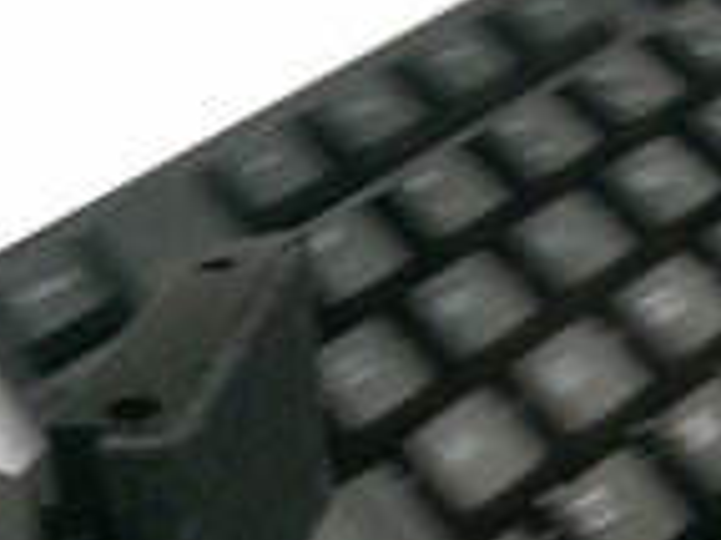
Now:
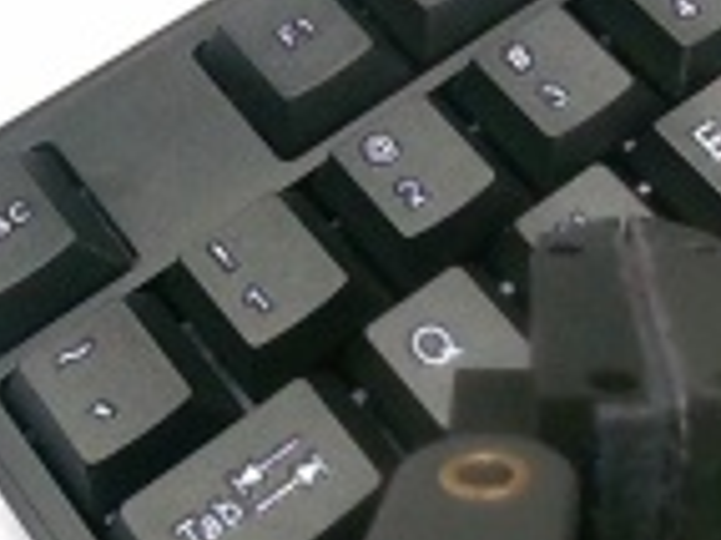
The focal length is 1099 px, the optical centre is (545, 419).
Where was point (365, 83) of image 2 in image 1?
[321, 194]
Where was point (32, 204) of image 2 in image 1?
[80, 272]
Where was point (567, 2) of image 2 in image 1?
[463, 144]
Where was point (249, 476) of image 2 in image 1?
hidden
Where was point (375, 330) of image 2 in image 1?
[319, 357]
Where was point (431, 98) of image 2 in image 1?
[366, 205]
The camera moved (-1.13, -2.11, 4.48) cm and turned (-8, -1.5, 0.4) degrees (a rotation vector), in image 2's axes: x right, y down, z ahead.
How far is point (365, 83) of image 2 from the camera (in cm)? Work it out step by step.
Match in image 1: (321, 194)
Lens distortion: small
With the camera's turn undone = (321, 194) rotated by (8, 1.5, -0.4) degrees = (340, 31)
Shift in y = 31 - 83 = -52 px
Pixels from centre = 31 - 419 = -388 px
Depth = (focal length · move down - pixels from centre · move ahead) / shift = (1099 · (-2.11) - (-388) · 4.48) / (-52) = (-2318.89 - (-1738.24)) / (-52) = -580.65 / (-52) = 11.2 cm
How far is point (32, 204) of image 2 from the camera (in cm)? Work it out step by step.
Match in image 1: (80, 272)
Lens distortion: small
With the camera's turn undone = (80, 272) rotated by (8, 1.5, -0.4) degrees = (99, 118)
Shift in y = 118 - 204 = -86 px
Pixels from centre = 118 - 419 = -301 px
Depth = (focal length · move down - pixels from centre · move ahead) / shift = (1099 · (-2.11) - (-301) · 4.48) / (-86) = (-2318.89 - (-1348.48)) / (-86) = -970.41 / (-86) = 11.3 cm
